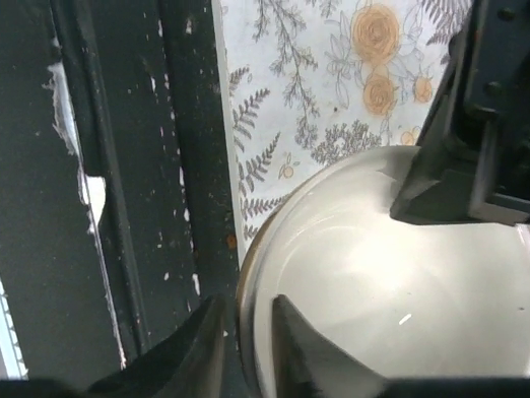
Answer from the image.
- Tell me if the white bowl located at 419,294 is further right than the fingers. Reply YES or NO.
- YES
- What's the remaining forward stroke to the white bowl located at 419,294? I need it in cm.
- 2.3 centimeters
